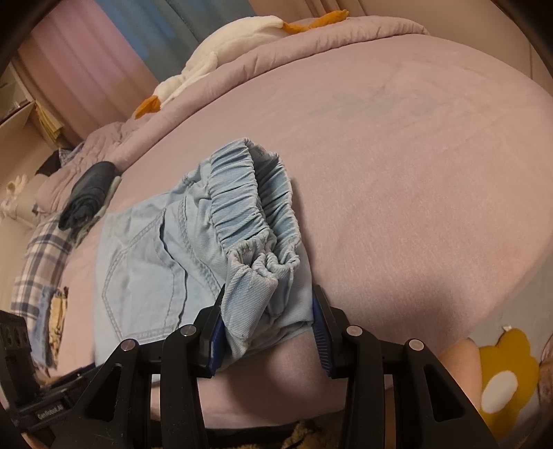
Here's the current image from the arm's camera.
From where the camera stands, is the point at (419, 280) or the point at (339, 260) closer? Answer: The point at (419, 280) is closer to the camera.
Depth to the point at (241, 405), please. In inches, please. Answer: That's 3.8 inches.
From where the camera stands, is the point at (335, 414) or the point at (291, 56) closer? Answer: The point at (335, 414), it seems.
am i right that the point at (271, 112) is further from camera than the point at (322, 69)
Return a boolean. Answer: False
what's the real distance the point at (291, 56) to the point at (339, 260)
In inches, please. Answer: It's about 24.1 inches.
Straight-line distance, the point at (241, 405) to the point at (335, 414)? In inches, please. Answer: Straight line: 2.2 inches.
